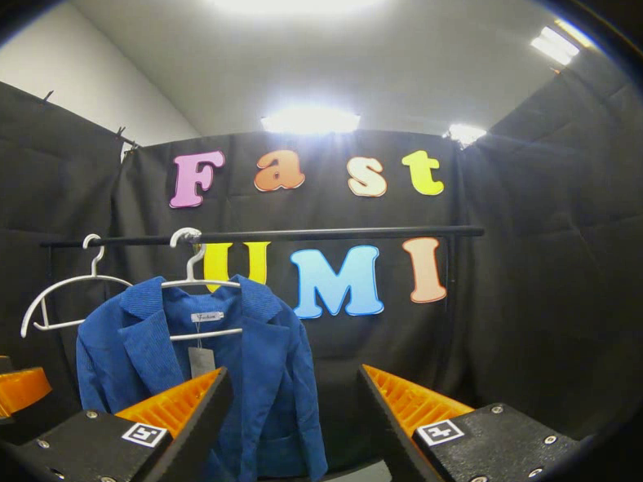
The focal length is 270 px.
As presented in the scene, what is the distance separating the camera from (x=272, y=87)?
2.292 meters

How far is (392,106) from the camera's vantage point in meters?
2.608

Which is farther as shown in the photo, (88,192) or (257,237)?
(88,192)

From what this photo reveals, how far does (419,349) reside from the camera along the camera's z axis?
93.5 centimetres

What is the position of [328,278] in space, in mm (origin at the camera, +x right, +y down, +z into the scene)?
(29, 165, 1009)

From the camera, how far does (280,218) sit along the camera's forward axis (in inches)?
43.59

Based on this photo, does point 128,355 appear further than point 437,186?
No

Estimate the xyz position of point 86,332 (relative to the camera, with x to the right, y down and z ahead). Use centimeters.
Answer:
(-32.1, 14.1, 22.8)

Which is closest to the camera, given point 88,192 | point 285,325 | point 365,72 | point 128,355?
point 128,355

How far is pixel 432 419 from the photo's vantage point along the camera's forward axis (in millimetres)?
75

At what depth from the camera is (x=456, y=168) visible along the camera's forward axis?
1.172 m

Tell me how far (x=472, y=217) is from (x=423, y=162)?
37.8cm

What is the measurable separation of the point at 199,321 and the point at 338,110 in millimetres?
3096

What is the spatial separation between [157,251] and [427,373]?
1371 millimetres

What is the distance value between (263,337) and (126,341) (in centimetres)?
20.0

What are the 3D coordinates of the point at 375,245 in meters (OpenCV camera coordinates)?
(0.220, 0.021, 1.039)

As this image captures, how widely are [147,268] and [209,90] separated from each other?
2294mm

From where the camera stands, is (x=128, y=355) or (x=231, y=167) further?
(x=231, y=167)

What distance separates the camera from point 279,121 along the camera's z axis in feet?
9.397

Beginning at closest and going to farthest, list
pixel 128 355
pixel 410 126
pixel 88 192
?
1. pixel 128 355
2. pixel 88 192
3. pixel 410 126

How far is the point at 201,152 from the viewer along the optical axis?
119.9 cm

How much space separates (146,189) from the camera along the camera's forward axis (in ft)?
3.710

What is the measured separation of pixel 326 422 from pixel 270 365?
0.773m
